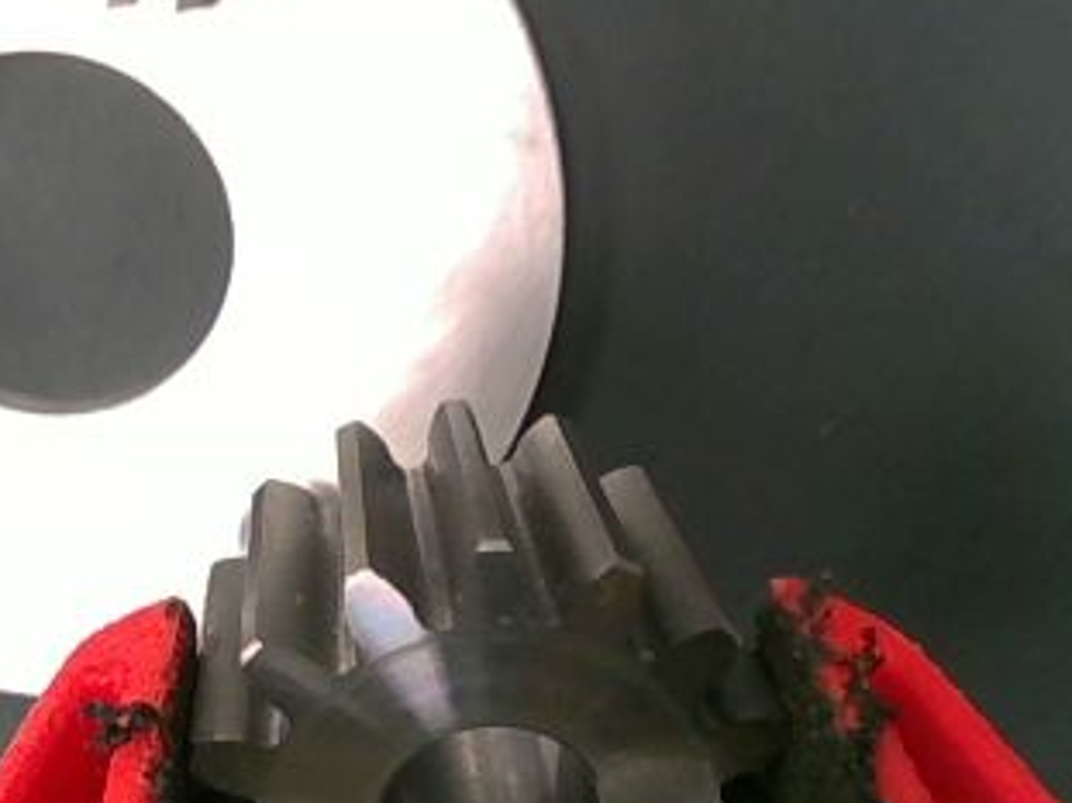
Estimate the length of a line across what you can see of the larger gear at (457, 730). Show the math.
Physical span ≈ 3.7 cm
Edges: (194, 730), (773, 730)
Apparent span = 773 - 194 = 579 px
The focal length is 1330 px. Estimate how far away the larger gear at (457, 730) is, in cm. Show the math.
Distance = focal length · physical span / apparent span = 1330 · 3.7 / 579 = 8.5 cm
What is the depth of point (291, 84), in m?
0.17
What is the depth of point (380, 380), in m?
0.18
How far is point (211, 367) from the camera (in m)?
0.18
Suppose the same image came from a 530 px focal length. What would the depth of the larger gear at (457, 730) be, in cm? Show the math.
Distance = focal length · physical span / apparent span = 530 · 3.7 / 579 = 3.4 cm
